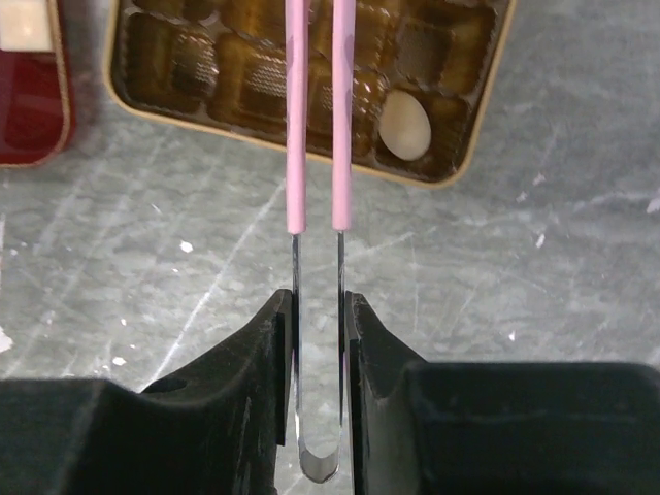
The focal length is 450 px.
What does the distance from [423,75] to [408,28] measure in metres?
0.023

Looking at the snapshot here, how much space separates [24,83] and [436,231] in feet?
0.866

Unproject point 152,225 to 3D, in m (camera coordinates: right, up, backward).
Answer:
(-0.113, 0.014, -0.285)

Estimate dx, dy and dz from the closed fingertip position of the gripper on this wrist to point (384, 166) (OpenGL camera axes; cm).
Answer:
(3.0, 5.9, -7.7)

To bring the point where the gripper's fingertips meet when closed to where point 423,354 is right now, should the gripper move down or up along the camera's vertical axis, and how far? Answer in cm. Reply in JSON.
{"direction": "down", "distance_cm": 5.4}

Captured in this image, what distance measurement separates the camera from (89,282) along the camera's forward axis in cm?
29.4

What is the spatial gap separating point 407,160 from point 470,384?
0.217 metres

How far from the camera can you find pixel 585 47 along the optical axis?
0.260m

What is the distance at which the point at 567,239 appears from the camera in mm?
285

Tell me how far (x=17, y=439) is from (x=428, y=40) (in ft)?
0.752

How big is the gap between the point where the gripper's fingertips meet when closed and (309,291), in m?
0.145

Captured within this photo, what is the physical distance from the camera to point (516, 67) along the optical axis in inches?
10.33

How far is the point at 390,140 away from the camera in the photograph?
0.231 m

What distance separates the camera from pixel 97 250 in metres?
0.289

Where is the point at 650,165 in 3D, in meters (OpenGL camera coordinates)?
(0.201, 0.051, -0.274)

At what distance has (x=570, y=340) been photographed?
300 mm

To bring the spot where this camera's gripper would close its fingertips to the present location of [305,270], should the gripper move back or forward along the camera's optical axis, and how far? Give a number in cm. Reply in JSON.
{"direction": "forward", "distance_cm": 14.1}

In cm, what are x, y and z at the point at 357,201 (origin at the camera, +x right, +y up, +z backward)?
(1.7, 2.9, -28.1)

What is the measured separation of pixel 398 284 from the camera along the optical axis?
0.959 ft

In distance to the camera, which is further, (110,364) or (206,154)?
(110,364)

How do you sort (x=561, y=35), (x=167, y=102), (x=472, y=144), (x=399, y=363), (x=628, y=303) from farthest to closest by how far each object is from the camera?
(x=628, y=303), (x=561, y=35), (x=167, y=102), (x=472, y=144), (x=399, y=363)

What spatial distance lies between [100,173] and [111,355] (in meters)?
0.122

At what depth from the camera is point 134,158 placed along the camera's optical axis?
0.906 ft

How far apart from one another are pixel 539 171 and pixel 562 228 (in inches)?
1.59

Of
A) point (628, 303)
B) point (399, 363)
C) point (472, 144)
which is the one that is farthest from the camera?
point (628, 303)

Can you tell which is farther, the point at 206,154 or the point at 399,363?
the point at 206,154

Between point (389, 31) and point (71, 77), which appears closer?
point (389, 31)
